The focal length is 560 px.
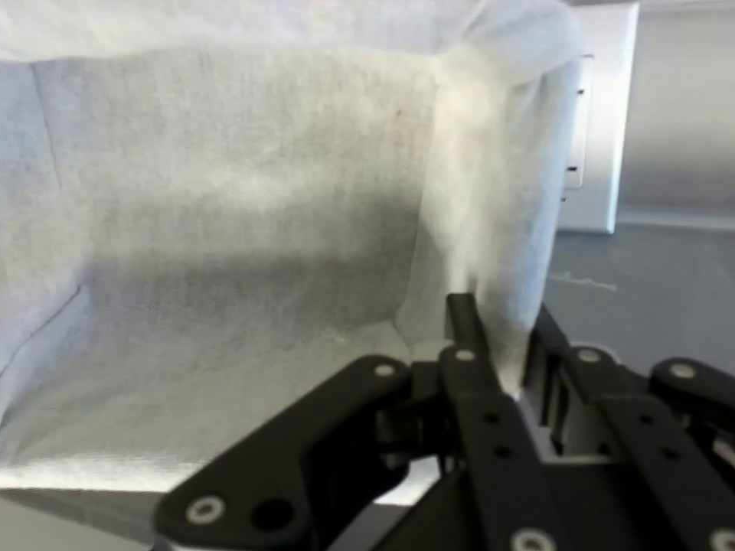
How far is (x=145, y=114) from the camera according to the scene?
0.634 ft

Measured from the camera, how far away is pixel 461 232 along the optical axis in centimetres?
15.6

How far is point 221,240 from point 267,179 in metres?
0.029

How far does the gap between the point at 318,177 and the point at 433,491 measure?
136mm

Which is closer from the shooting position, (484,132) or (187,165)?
(484,132)

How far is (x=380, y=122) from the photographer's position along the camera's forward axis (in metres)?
0.192

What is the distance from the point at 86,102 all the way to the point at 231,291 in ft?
0.260

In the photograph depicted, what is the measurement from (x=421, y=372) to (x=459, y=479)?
3.9 cm

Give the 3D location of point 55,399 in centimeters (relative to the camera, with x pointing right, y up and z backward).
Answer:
(-10.2, -4.1, -18.8)

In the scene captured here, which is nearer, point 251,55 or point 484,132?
point 484,132

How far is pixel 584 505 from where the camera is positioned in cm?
8.4

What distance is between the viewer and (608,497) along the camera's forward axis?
0.280 feet

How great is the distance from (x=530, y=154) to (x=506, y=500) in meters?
0.077

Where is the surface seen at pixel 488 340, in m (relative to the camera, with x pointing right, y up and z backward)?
(0.031, -0.017, -0.141)

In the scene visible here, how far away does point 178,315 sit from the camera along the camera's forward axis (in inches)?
8.42

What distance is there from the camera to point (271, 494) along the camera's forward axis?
0.283ft

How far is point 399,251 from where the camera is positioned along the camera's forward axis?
21.1 centimetres

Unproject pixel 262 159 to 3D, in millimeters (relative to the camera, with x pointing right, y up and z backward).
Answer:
(-37, 41, -200)

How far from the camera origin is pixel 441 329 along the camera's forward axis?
181 millimetres

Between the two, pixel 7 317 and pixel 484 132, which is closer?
pixel 484 132

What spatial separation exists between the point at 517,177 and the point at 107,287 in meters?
0.157
